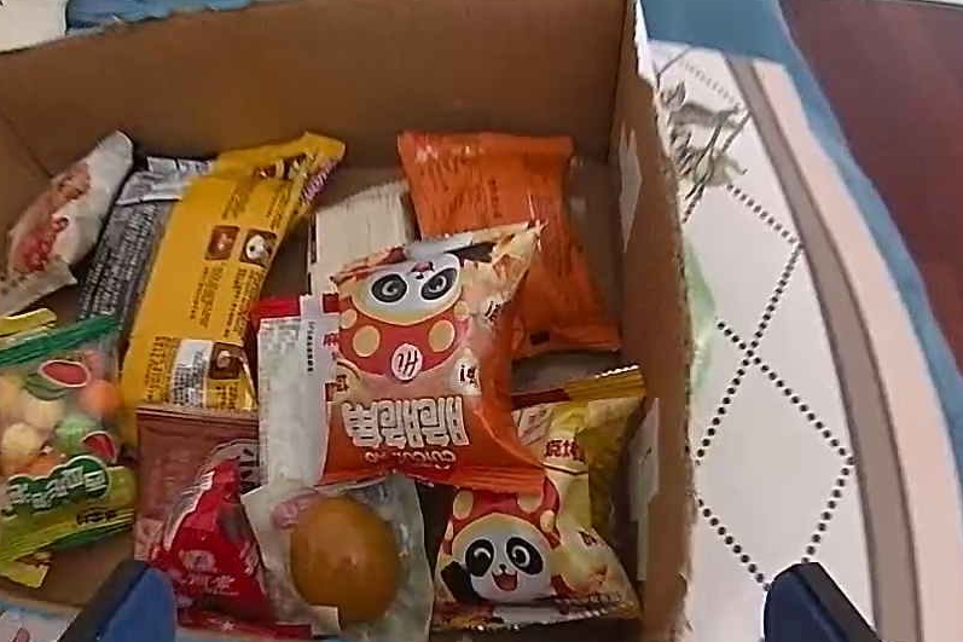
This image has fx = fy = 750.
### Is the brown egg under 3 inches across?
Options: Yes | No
Yes

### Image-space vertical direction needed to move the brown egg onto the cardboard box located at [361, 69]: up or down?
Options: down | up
up

